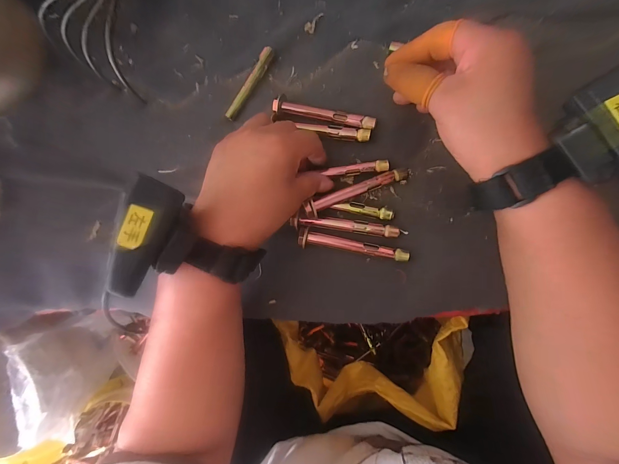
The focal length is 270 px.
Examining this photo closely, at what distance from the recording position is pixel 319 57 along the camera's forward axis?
0.287 m

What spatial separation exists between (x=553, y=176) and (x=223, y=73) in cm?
32.0

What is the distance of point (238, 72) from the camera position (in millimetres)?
305

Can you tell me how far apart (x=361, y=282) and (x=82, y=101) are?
1.292ft

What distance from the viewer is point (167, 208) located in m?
0.165

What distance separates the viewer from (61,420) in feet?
1.574

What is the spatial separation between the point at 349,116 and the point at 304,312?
201 millimetres

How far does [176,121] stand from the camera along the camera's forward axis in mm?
320

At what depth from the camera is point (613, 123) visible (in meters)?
0.146

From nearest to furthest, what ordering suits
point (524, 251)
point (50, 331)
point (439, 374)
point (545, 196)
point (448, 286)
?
point (545, 196) < point (524, 251) < point (448, 286) < point (439, 374) < point (50, 331)

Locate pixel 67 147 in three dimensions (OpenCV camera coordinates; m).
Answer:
(-0.286, -0.101, 0.324)

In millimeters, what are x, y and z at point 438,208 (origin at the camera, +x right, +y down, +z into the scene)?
(122, -22, 259)

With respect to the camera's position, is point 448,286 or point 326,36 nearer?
point 448,286

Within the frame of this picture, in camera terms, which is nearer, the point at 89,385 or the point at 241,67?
the point at 241,67

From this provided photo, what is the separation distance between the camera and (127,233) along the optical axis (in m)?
0.156

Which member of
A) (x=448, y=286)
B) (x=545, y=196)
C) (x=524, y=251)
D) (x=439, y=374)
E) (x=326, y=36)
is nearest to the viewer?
(x=545, y=196)

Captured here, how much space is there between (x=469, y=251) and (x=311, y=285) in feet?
0.495

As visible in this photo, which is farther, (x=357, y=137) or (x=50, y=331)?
(x=50, y=331)

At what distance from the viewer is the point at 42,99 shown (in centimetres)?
33.2

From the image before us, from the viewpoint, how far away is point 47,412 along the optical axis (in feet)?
1.520

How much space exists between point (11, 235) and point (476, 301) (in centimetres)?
51.4

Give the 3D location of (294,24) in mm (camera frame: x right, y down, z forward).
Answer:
(-16, -223, 294)

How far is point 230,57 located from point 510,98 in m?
0.277
